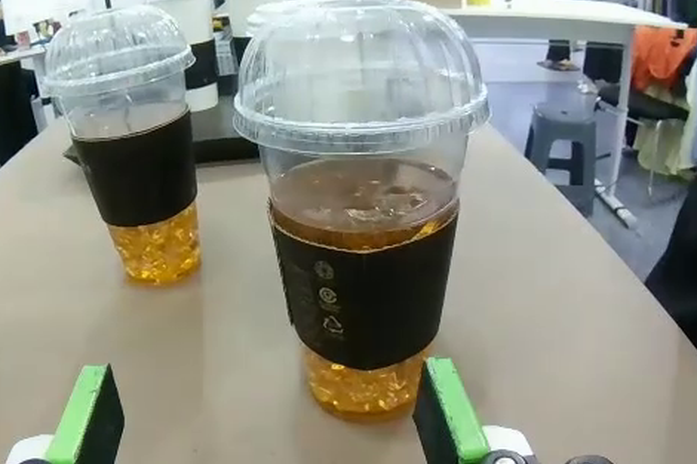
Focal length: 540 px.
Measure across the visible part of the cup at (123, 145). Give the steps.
Real span ≈ 7.1 cm
Opposite edges: (74, 148), (191, 143)
Apparent span = √((191 − 74)² + (148 − 143)²) = 117 px
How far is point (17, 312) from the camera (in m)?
0.342
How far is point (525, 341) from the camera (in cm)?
26.8
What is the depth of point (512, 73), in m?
4.197
